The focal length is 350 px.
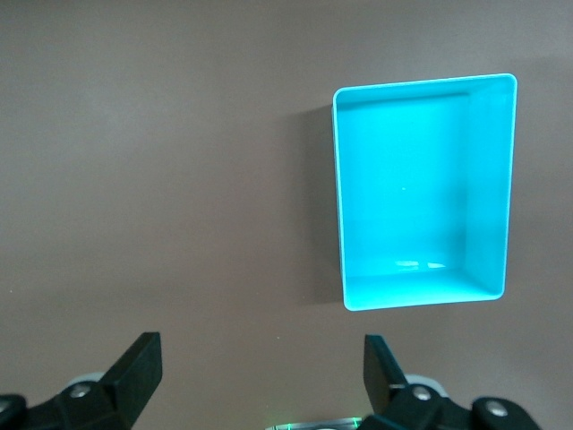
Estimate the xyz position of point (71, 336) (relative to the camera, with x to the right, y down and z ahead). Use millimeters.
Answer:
(-410, 226, 646)

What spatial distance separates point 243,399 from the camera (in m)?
0.672

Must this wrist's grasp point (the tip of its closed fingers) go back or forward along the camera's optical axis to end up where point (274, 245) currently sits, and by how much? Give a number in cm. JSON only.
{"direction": "forward", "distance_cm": 44.3}

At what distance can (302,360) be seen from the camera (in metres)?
0.654

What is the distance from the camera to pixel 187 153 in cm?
57.4

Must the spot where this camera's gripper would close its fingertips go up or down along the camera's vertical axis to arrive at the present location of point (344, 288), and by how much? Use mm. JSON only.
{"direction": "down", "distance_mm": 49}

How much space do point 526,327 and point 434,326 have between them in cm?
17.2

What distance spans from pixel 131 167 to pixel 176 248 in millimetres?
158

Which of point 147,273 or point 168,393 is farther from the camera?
point 168,393

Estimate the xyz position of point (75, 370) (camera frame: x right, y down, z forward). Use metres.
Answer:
(-0.411, 0.297, 0.661)

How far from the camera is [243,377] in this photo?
0.662 m

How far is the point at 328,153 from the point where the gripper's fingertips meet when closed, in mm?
447

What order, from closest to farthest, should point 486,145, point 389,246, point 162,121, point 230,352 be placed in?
point 486,145
point 162,121
point 389,246
point 230,352

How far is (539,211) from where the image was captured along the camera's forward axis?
590 millimetres

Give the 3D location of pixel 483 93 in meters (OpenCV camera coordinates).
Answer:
(0.294, -0.186, 0.520)

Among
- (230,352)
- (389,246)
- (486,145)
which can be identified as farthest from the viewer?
(230,352)

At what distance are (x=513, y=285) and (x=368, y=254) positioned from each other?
0.888 ft

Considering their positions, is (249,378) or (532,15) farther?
(249,378)

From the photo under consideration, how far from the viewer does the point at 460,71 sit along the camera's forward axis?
544 millimetres

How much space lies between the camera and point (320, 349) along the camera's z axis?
64.8cm

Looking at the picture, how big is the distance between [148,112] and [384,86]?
370 millimetres

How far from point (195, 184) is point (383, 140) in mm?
321

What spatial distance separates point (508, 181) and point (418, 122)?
16.3 centimetres

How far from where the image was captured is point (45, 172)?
1.908 ft

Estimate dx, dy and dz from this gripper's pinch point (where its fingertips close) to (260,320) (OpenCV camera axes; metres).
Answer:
(-0.040, 0.131, 0.473)

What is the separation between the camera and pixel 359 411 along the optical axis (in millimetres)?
677
